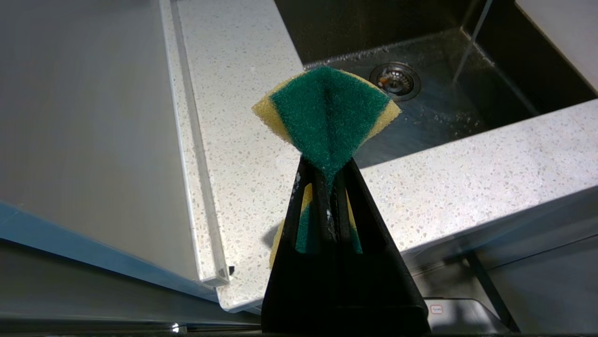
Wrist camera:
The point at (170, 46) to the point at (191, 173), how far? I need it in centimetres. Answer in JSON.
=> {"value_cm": 19.5}
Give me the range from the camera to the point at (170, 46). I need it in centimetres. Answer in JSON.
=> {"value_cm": 39.0}
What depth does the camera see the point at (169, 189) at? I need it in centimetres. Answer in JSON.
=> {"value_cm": 25.2}
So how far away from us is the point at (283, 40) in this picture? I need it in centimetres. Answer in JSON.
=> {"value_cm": 43.7}
